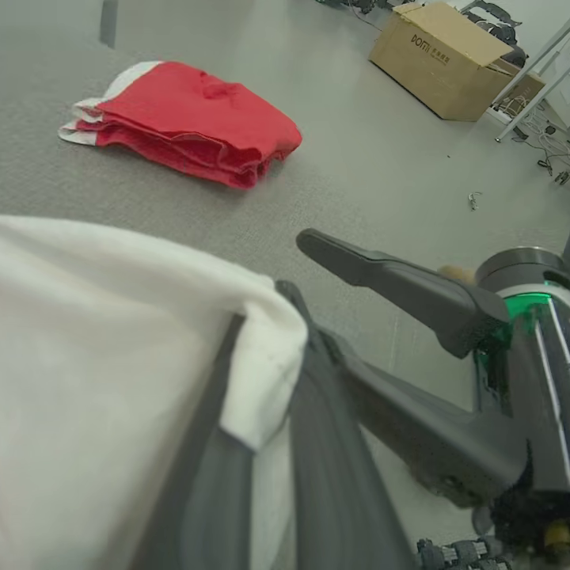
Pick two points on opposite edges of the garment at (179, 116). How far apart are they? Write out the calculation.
True size ≈ 16.2 cm
Edge pixels: (104, 96), (295, 149)
Size in the image = √((295 − 104)² + (149 − 96)²) = 198 px
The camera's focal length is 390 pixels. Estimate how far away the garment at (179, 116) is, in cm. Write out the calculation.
Depth = focal length × true size / size in the image = 390 × 16.2 / 198 = 31.9 cm
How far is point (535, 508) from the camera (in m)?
0.094
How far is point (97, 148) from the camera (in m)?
0.291
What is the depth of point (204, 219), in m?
0.289
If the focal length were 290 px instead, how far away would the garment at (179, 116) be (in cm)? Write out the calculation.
Depth = focal length × true size / size in the image = 290 × 16.2 / 198 = 23.7 cm
